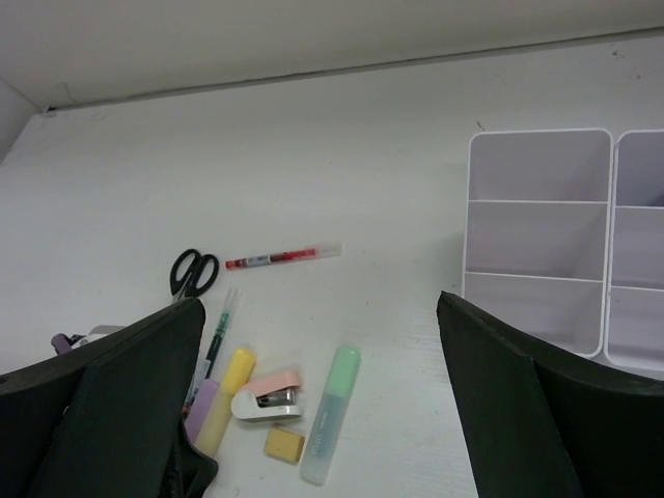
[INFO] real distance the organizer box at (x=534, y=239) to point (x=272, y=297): 0.267 m
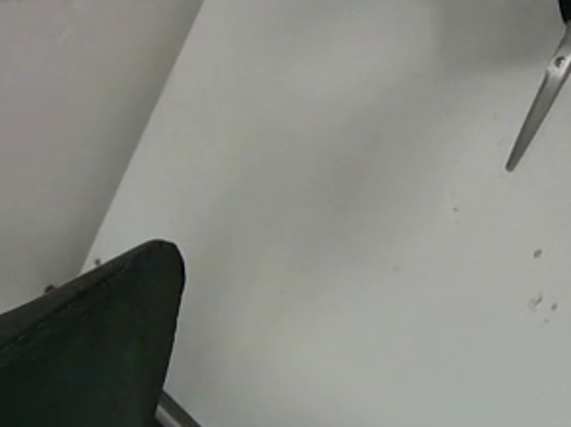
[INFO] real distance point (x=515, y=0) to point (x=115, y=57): 0.486 m
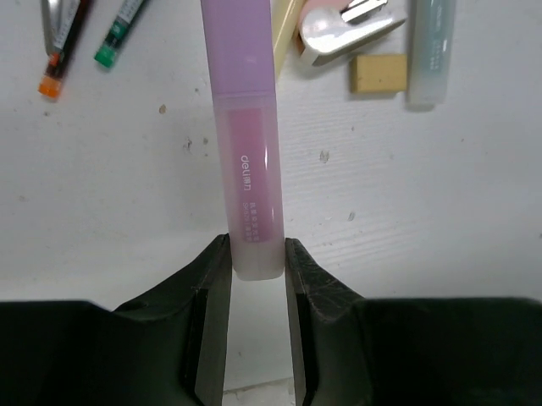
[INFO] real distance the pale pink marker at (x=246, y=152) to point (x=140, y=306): 0.067 m
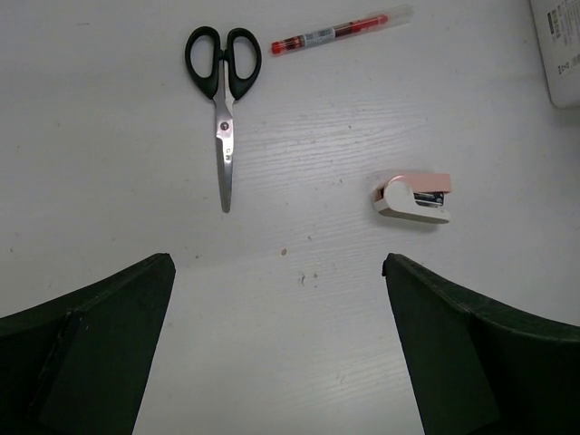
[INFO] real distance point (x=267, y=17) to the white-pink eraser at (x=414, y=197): 0.205 m
